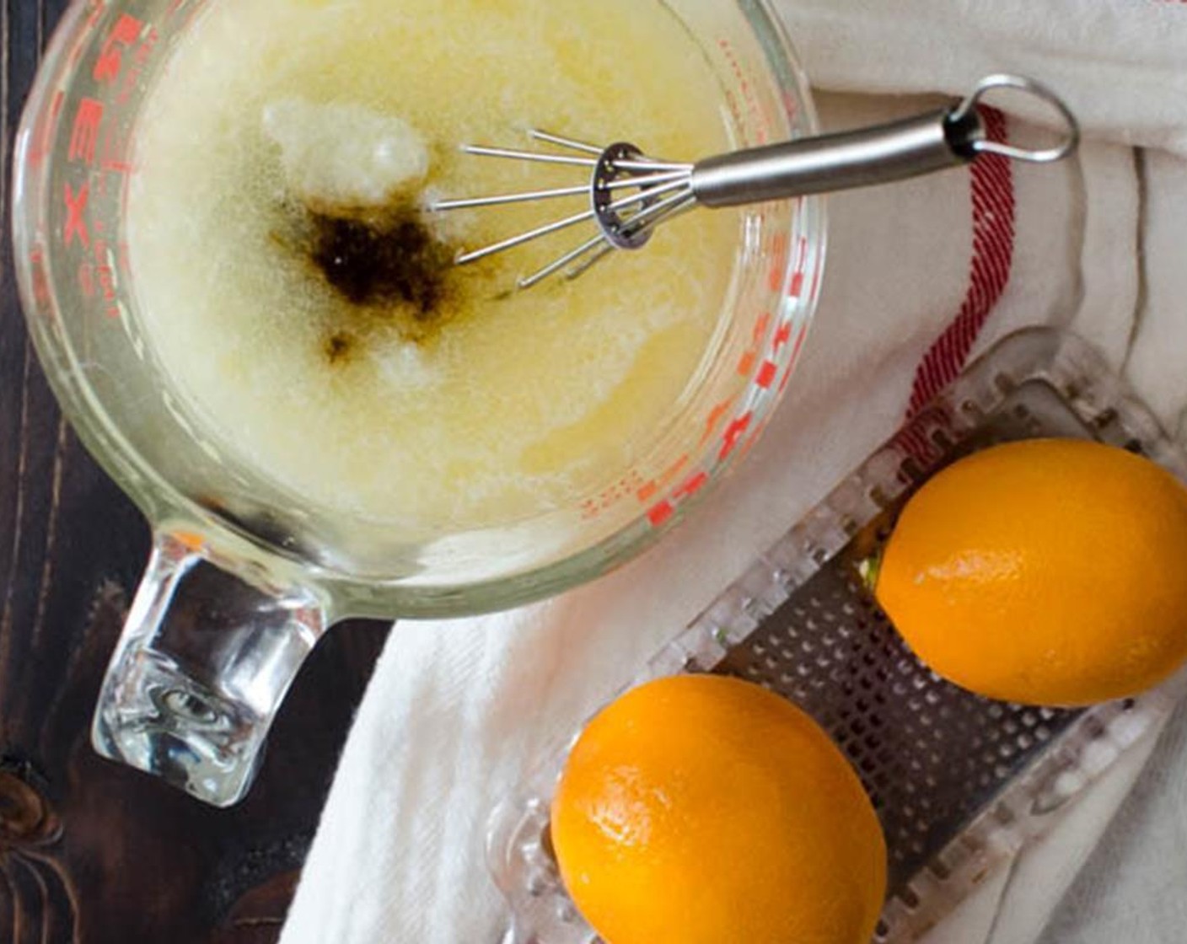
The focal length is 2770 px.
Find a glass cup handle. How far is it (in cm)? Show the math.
Location: (201, 671)
Endpoints: (165, 778), (234, 574)
Span in the image = sqrt((234 - 165)**2 + (778 - 574)**2) = 215 px
True span ~ 4.5 cm
Distance from the camera = focal length * true span / span in the image = 2770 * 4.5 / 215 = 58.0 cm
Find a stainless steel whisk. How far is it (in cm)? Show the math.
Location: (745, 174)
Endpoints: (432, 208), (1073, 118)
Span in the image = sqrt((1073 - 432)**2 + (208 - 118)**2) = 647 px
True span ~ 11.0 cm
Distance from the camera = focal length * true span / span in the image = 2770 * 11.0 / 647 = 47.1 cm
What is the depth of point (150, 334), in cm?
60.1
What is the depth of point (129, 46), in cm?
59.6
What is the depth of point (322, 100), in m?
0.587
